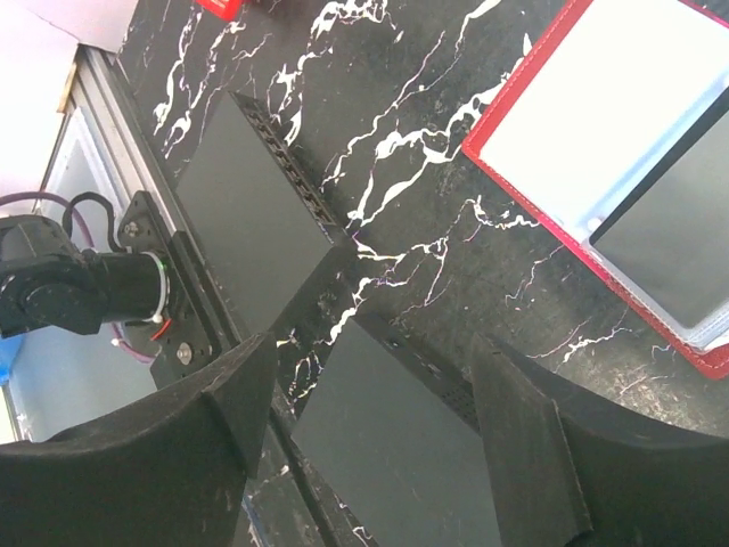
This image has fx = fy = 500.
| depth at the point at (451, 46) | 270 millimetres |
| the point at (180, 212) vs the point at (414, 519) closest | The point at (414, 519) |
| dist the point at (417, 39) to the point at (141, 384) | 429 millimetres |
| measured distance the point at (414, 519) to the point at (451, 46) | 257 millimetres |
